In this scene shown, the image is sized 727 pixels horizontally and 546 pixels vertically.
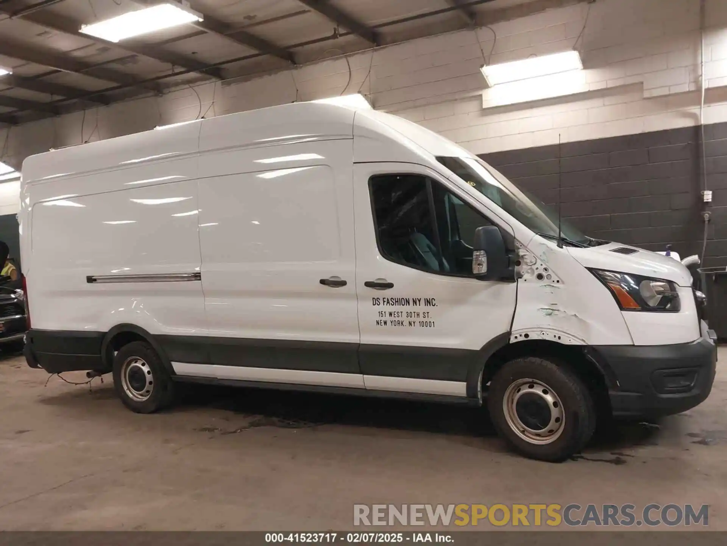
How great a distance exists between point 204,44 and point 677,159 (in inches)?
279

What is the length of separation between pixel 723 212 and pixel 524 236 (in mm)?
4863

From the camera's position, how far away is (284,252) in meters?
4.21

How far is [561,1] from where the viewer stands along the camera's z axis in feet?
24.5

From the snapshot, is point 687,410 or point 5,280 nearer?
point 687,410

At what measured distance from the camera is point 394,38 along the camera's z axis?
8602 millimetres

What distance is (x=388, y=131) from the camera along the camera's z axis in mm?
3947

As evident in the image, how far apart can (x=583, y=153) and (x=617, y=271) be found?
4.65 meters

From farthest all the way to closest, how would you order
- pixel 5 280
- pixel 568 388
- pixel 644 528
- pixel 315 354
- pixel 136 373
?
pixel 5 280, pixel 136 373, pixel 315 354, pixel 568 388, pixel 644 528

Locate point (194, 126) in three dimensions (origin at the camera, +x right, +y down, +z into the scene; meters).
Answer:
(-1.40, -1.21, 4.65)

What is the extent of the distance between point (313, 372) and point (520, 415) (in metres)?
1.53

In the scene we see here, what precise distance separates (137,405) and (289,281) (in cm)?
218

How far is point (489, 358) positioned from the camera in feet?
12.3

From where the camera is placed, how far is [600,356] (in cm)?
345

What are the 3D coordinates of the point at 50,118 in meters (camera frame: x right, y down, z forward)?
(-6.96, -3.43, 12.53)

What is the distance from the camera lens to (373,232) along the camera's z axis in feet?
13.0

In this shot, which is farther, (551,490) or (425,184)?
(425,184)

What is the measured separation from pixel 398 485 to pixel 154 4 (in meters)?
6.06

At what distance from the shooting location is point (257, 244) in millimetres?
4324

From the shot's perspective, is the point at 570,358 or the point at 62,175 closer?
the point at 570,358

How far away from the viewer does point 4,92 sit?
11.1m

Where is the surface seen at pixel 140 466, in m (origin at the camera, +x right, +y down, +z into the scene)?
(-1.56, 1.35, 3.95)

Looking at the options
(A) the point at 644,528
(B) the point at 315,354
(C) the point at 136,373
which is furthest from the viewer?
(C) the point at 136,373
